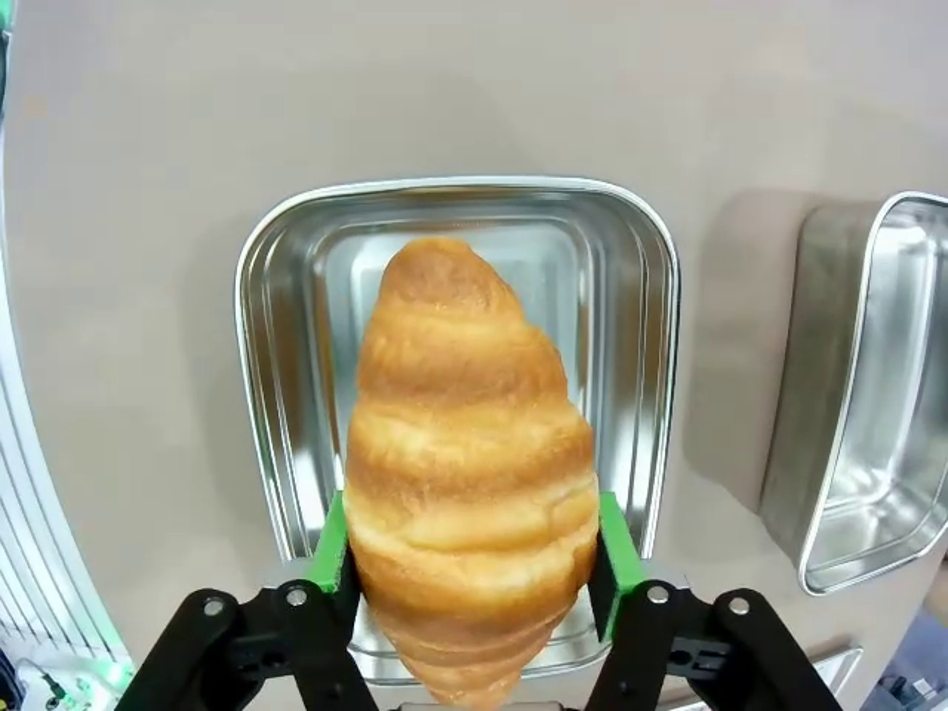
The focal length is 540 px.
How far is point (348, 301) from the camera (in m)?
0.20
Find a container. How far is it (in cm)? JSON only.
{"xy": [853, 504], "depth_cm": 24.7}
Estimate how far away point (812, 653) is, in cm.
29.8
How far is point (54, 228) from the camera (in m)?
0.18
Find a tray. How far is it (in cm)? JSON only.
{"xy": [584, 252], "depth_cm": 19.5}
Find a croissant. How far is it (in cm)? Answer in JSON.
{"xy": [471, 499], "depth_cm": 10.5}
